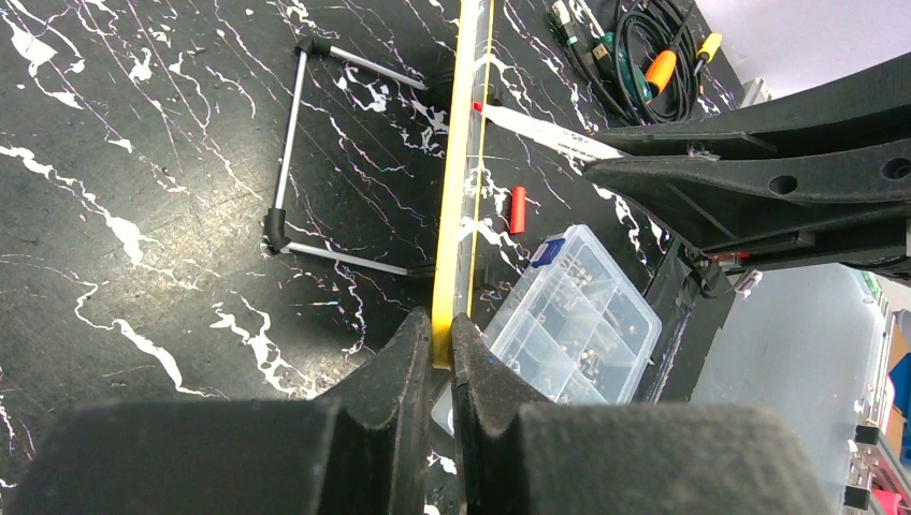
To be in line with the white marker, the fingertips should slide 5.8 centimetres right.
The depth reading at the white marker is 21.3 centimetres.
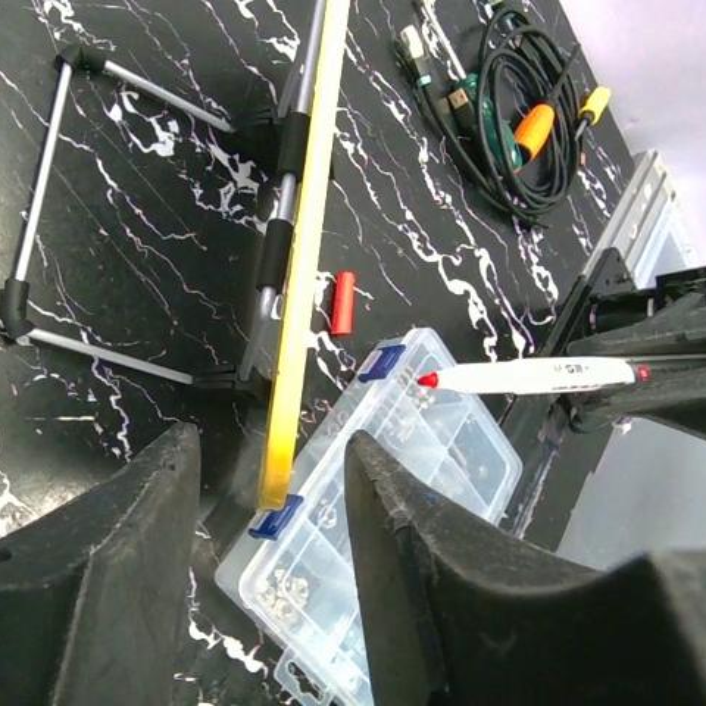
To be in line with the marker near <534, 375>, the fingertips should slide 7.3 centimetres right.
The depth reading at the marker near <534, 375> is 17.5 centimetres.
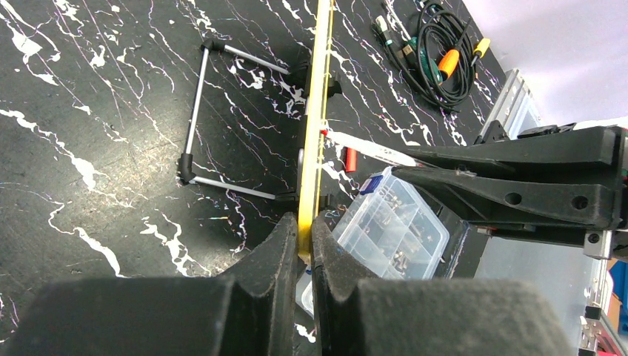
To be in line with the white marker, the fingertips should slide 4.4 centimetres right.
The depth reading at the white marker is 22.6 centimetres.
